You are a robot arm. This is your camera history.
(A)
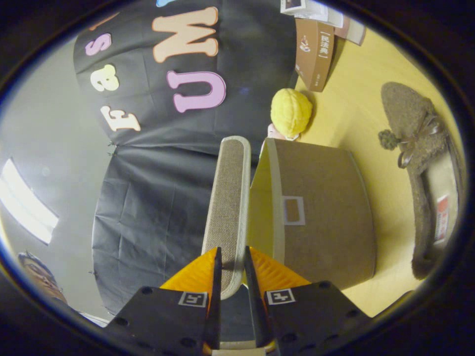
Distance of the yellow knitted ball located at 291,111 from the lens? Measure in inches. 15.2 in
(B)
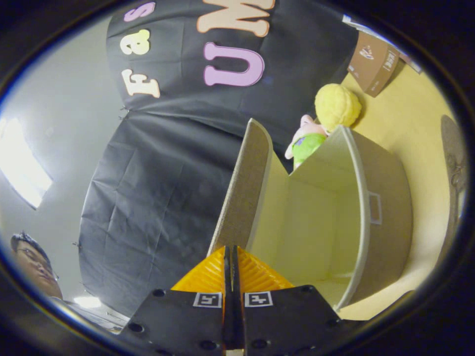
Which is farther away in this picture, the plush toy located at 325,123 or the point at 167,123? the point at 167,123
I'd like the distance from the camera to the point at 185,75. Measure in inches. 28.0 in
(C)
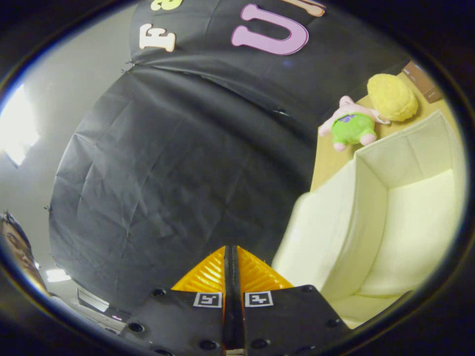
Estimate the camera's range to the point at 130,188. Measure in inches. 28.0 in
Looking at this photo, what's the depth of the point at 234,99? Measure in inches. 31.1 in
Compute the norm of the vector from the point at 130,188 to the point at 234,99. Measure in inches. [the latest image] 30.4 in
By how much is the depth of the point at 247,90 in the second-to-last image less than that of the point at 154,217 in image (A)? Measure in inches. 10.0 in
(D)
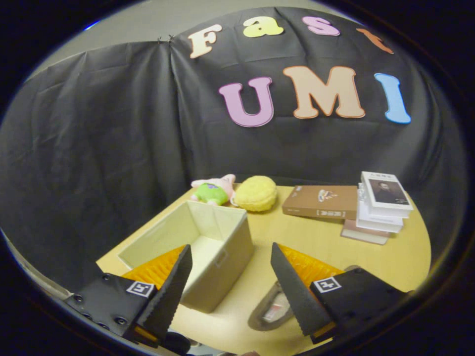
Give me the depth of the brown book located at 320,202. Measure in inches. 19.0 in
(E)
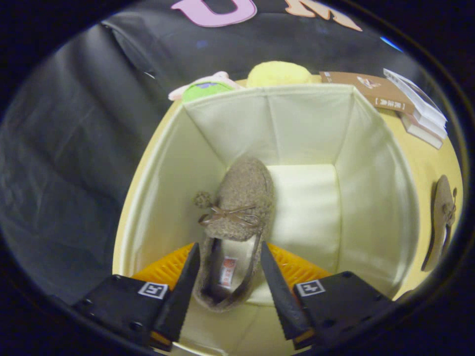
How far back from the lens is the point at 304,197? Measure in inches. 9.4 in
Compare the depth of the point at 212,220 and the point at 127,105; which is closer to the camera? the point at 212,220
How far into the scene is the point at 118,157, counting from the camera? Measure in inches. 23.6 in
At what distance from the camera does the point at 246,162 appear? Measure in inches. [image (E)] 8.9 in
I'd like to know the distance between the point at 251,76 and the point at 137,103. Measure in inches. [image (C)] 27.4 in
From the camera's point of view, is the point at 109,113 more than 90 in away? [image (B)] no
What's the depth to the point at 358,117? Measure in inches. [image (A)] 8.5 in
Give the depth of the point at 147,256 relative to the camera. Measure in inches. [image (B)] 31.7 in
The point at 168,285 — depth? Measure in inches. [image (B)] 29.4 in
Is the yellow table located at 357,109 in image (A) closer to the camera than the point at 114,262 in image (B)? yes
